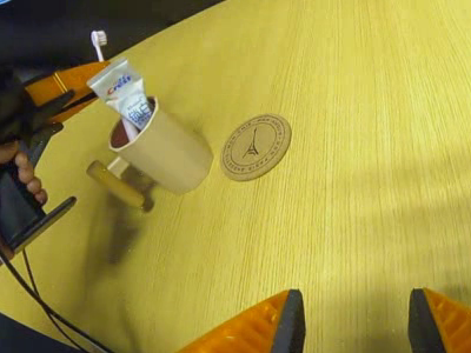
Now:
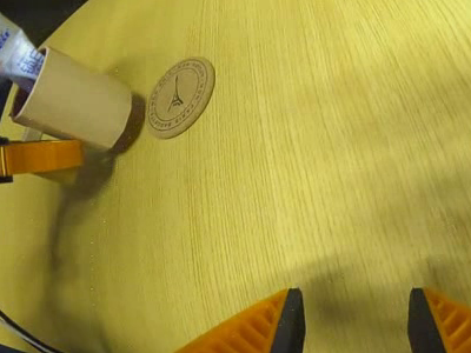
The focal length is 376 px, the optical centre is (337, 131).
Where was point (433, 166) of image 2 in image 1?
[460, 250]
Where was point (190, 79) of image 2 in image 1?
[267, 134]
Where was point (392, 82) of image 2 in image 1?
[443, 175]
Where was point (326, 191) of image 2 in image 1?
[369, 254]
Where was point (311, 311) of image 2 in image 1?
[333, 347]
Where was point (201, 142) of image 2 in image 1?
[269, 192]
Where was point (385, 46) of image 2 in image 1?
[444, 141]
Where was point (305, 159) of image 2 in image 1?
[358, 225]
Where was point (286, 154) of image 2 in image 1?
[342, 218]
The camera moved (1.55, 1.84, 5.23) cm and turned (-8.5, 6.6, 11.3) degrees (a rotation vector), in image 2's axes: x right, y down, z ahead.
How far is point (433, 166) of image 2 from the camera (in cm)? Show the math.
Same point in image 1: (460, 250)
Lens distortion: too large to triangulate
Depth ~ 20.8 cm
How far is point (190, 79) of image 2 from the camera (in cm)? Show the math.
Same point in image 1: (267, 134)
Lens distortion: too large to triangulate
Depth ~ 33.5 cm
